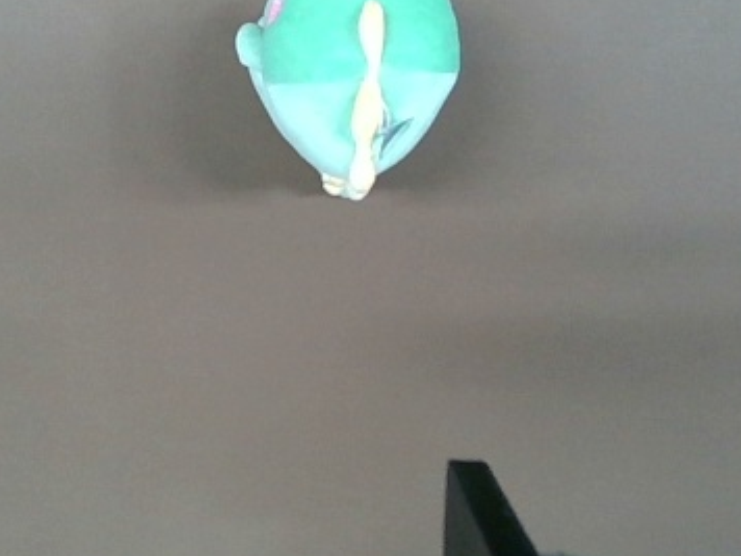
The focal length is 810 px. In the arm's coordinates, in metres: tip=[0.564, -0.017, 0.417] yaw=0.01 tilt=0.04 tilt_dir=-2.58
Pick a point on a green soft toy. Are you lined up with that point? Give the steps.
Green soft toy: at (350, 53)
Where the gripper would land: (267, 190)
Gap right in the image ≈ 0.046 m
Gap up in the image ≈ 0.092 m
Image right, in the arm's axes = (cos(yaw), sin(yaw)) = (cos(0.01), sin(0.01)) = (1.000, 0.010)
Image up, in the arm's axes = (-sin(yaw), cos(yaw)) = (-0.010, 1.000)
Move = gap right × image right + gap up × image up = 0.046 × (1.000, 0.010) + 0.092 × (-0.010, 1.000) = (0.045, 0.092) m
Target = tip + move = (0.564, -0.017) + (0.045, 0.092) = (0.609, 0.075) m
Distance to move = √(0.045² + 0.092²) = 0.102 m
Lined up (within 0.02 m)? 0.102 ≥ 0.02, so no
